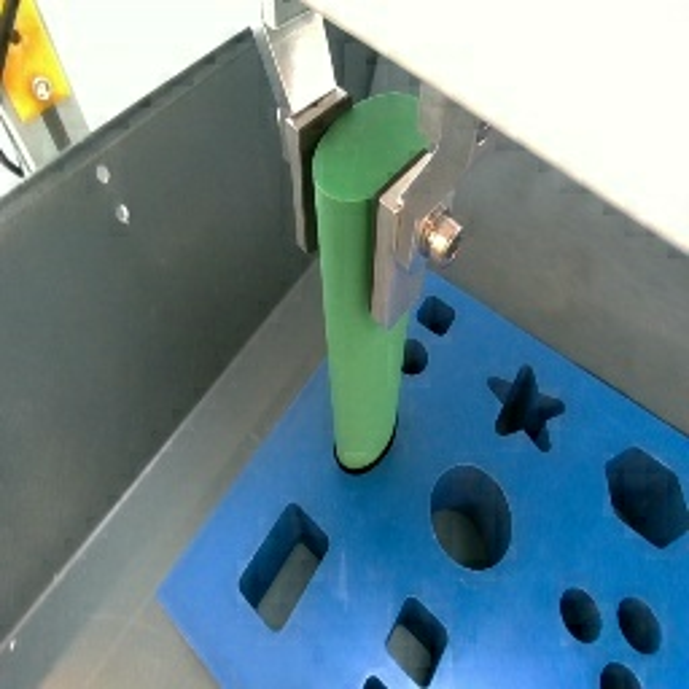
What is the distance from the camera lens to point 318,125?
128 mm

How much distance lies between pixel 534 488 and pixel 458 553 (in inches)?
2.21

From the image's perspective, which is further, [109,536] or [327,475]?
[109,536]

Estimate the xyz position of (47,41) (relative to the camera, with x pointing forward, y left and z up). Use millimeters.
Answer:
(238, 165, 130)

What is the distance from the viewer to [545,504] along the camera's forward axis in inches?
8.88

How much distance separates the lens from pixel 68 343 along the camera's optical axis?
0.794 ft

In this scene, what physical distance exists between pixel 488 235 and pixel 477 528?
17.9 cm

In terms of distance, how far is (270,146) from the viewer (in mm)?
321

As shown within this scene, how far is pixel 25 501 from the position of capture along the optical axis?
0.241 m

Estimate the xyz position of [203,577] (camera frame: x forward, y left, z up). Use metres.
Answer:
(0.212, 0.068, -0.089)

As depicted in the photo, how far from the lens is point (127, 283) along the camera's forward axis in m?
0.262

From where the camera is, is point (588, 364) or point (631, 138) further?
point (588, 364)

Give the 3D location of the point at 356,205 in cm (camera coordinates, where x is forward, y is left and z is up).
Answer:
(11.5, -0.5, 2.8)

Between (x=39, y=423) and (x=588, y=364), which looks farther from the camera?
(x=588, y=364)

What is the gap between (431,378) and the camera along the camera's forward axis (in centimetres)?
26.5

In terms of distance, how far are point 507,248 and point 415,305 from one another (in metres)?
0.101

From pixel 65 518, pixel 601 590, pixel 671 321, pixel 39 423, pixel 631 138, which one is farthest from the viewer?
pixel 671 321

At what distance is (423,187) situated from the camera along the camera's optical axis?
10.8cm

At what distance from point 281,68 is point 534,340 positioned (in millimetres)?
222

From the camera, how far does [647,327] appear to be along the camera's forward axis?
0.298 metres

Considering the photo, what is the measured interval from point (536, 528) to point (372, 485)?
0.088 metres

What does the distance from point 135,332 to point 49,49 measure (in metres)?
0.131

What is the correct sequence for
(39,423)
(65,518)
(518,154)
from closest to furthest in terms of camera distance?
(39,423) < (65,518) < (518,154)
